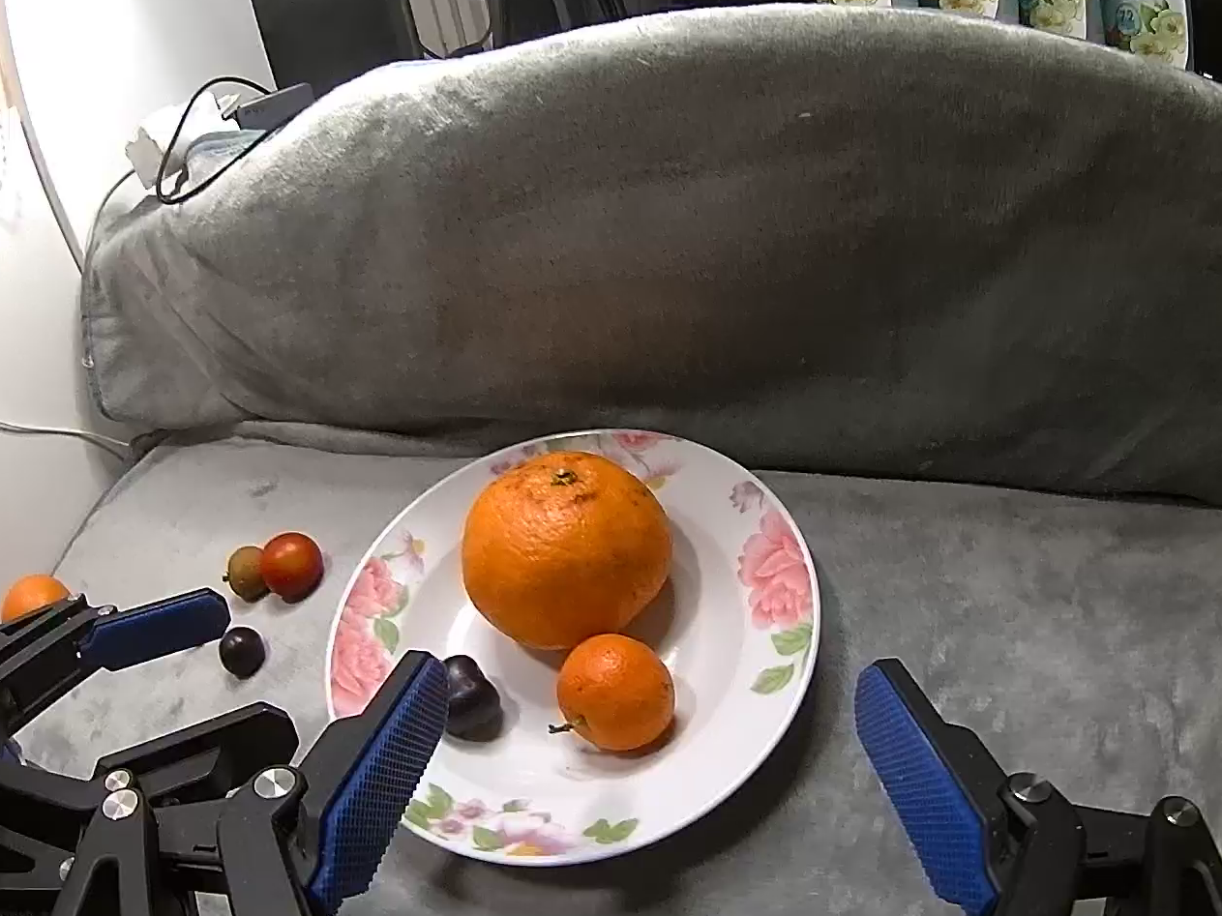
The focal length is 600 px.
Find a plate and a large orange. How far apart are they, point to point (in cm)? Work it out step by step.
Plate: pixel (731, 624), depth ≈ 20.1 cm
Large orange: pixel (565, 545), depth ≈ 18.2 cm
Gap in the image plane ≈ 6.1 cm
Depth gap = 20.1 - 18.2 = 1.9 cm
Total distance = √(gap in the image plane² + depth gap²) = √(6.1² + 1.9²) = 6.4 cm
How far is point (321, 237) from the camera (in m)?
0.225
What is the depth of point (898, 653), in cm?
19.4
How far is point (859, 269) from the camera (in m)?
0.191
